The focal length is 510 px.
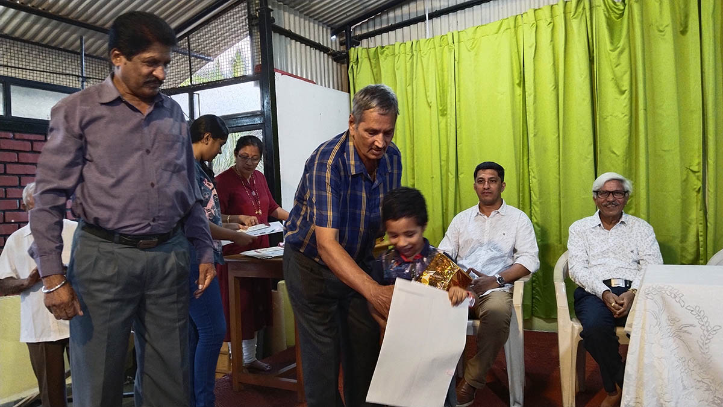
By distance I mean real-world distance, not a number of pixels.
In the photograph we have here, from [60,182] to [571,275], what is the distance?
8.10 ft

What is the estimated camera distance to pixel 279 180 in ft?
13.1

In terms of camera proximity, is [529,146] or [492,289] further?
[529,146]

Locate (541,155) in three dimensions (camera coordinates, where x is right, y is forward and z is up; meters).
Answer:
(1.30, 3.66, 0.35)

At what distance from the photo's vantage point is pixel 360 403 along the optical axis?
1.61 m

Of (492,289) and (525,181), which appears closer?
(492,289)

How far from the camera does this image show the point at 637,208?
11.0ft

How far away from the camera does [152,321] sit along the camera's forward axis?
154cm

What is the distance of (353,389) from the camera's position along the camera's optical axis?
5.30 feet

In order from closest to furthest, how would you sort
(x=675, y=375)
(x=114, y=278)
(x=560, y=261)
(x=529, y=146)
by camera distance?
(x=114, y=278)
(x=675, y=375)
(x=560, y=261)
(x=529, y=146)

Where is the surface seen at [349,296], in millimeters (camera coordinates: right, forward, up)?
(-37, 1610, -294)

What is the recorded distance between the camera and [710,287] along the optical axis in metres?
1.69

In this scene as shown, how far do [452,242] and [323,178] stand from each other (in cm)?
190

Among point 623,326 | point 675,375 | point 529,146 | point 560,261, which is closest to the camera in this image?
point 675,375

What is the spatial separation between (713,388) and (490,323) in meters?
0.96

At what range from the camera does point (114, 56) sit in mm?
1451

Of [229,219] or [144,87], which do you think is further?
[229,219]

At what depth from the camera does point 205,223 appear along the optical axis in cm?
176

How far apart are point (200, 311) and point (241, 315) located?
1008mm

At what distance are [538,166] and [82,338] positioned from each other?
10.2 feet

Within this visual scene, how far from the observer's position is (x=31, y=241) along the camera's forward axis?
2373mm

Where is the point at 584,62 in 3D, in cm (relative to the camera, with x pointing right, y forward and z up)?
(151, 344, 96)

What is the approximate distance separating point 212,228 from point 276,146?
168 centimetres
